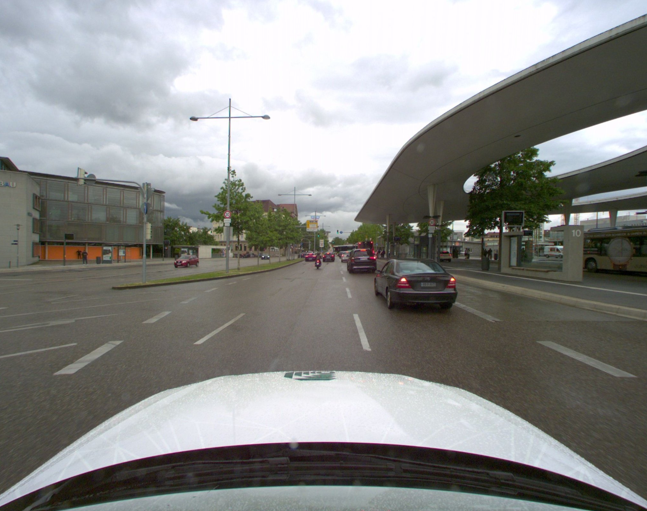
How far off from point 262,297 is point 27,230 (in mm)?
43271

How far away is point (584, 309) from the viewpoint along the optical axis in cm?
843

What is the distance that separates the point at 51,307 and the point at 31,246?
1676 inches

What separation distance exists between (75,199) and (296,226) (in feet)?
122

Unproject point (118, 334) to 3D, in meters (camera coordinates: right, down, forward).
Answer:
(-4.13, 1.57, 5.97)

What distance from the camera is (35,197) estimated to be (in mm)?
39992

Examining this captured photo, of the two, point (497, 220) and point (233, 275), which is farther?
point (497, 220)

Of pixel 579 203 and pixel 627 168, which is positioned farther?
pixel 579 203

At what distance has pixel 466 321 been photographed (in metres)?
7.22

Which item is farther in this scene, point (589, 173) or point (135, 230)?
point (135, 230)

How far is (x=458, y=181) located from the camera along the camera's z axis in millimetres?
28247

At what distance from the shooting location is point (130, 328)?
6447 millimetres

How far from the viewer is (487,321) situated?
7.17 metres

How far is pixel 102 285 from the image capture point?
15.5 meters

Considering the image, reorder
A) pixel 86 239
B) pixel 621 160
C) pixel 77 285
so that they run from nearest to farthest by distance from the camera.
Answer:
pixel 77 285
pixel 621 160
pixel 86 239

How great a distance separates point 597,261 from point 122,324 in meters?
28.1

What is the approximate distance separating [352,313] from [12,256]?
1843 inches

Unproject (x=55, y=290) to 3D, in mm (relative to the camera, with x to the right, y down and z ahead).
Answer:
(-12416, 1592, 13568)

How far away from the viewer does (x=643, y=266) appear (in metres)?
19.2

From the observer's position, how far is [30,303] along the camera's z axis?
9965 millimetres

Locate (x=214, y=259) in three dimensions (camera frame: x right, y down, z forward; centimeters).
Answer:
(-2403, 84, 6646)

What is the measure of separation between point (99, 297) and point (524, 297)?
15010mm

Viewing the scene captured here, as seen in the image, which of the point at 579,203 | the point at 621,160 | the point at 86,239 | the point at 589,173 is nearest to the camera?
the point at 621,160
